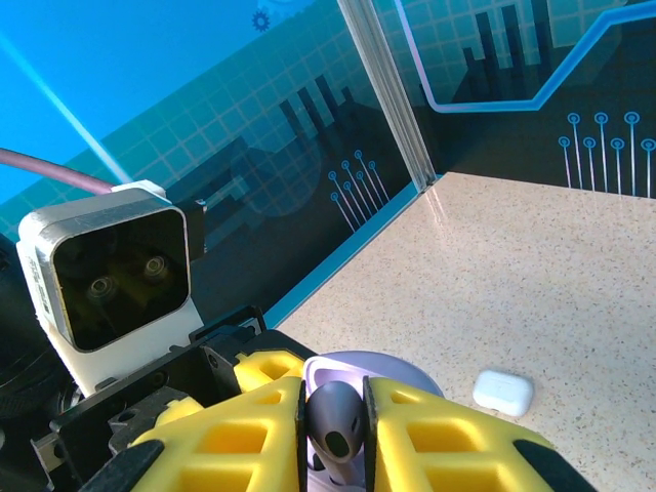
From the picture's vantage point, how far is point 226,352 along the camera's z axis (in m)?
0.152

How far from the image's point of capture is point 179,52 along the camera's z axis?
60.6 cm

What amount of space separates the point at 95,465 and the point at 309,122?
69.2 centimetres

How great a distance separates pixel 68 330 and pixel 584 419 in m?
0.457

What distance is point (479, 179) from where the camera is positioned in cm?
78.9

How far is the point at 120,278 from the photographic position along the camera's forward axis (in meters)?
0.125

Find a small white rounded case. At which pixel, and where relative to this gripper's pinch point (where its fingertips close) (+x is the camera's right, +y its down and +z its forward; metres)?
(502, 393), offset (0.187, 0.121, 0.340)

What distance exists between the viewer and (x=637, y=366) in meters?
0.411

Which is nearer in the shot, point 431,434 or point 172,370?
point 431,434

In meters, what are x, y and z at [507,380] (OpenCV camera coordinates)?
(0.197, 0.145, 0.441)

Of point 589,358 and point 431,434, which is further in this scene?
point 589,358

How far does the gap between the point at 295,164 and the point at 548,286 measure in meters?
0.470

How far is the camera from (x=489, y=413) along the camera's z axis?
0.442 metres

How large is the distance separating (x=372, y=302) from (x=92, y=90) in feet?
1.709

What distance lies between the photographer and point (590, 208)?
23.60 inches

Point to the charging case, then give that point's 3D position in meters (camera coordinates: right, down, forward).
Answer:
(384, 366), at (0.016, 0.033, 0.113)

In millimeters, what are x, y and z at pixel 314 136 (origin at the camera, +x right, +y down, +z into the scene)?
(-29, -215, 763)

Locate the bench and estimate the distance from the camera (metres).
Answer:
[533,277], 0.555 metres

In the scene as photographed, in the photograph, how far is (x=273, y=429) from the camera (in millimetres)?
66

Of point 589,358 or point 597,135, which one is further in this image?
point 597,135
